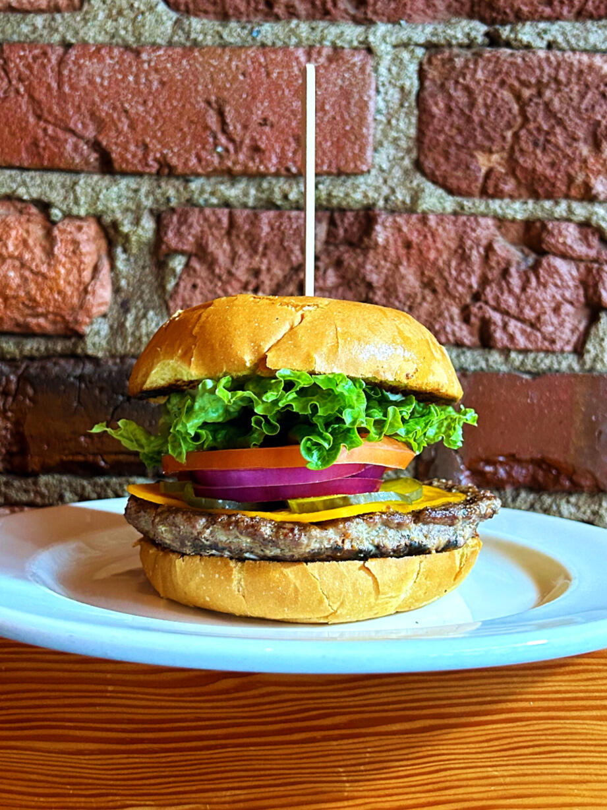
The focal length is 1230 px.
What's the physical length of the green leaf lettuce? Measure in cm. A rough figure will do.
13 cm
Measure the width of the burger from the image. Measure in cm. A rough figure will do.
12 cm
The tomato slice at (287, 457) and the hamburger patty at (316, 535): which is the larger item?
The hamburger patty
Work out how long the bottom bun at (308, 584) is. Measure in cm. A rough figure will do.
10 cm
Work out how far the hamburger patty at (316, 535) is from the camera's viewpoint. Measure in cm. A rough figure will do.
40 cm
